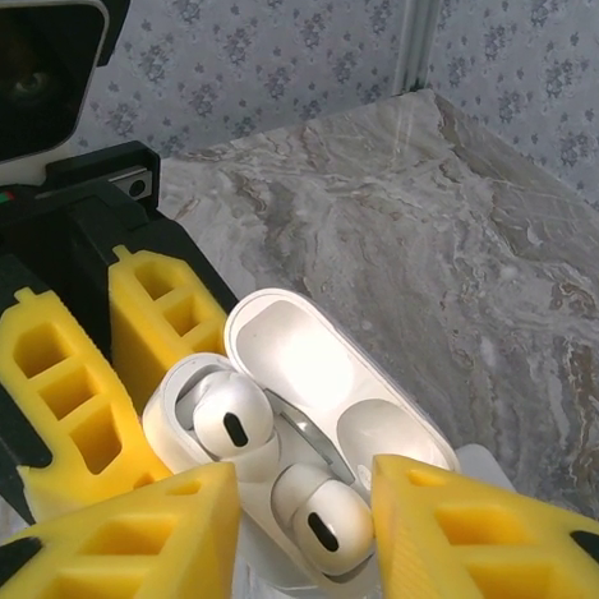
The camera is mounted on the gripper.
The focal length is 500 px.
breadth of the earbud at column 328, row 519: 0.015 metres.
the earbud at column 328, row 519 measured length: 0.022 metres.
